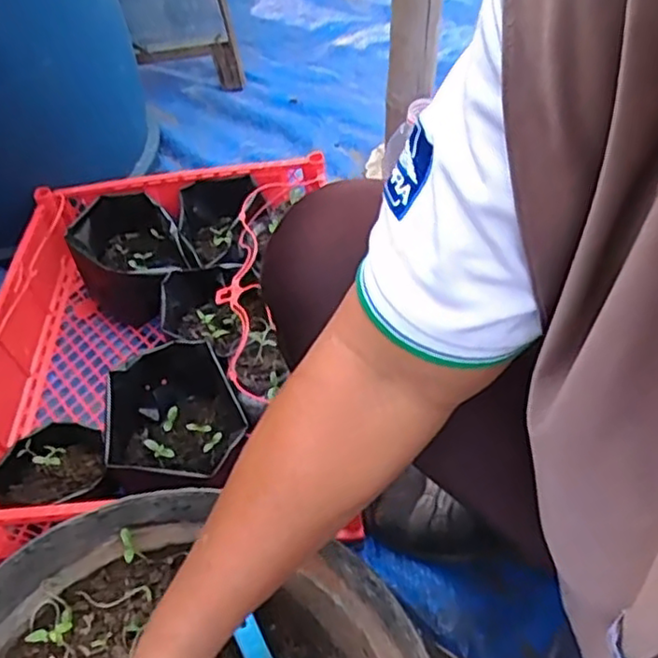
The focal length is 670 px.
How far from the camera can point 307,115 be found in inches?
46.72

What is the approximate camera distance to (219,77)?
1234mm

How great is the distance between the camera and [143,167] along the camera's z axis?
1106mm

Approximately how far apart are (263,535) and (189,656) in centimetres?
8.1

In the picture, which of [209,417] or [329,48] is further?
[329,48]

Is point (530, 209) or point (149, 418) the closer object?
point (530, 209)

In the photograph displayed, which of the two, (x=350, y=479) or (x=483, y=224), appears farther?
(x=350, y=479)

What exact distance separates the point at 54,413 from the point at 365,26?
1.025 metres

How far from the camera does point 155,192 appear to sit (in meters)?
0.937

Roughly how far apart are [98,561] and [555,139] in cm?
42.3

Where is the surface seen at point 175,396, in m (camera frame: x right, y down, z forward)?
(-0.177, 0.077, 0.761)

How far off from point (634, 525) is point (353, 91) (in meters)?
1.146

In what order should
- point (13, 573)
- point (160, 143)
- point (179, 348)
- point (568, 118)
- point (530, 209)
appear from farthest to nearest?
point (160, 143) > point (179, 348) > point (13, 573) > point (530, 209) > point (568, 118)

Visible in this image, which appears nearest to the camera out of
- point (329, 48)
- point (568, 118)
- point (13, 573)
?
point (568, 118)

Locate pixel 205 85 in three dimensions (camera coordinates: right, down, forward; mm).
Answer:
(-239, -473, 1283)

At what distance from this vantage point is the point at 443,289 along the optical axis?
27.3 cm

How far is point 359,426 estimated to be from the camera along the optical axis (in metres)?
0.328

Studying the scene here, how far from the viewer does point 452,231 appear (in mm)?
260

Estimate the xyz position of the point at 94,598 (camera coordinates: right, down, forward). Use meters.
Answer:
(-0.168, 0.193, 0.474)

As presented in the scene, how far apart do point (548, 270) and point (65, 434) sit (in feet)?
1.985

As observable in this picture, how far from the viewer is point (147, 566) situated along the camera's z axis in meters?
0.489

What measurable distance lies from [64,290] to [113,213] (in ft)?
0.453

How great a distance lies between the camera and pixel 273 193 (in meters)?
0.859
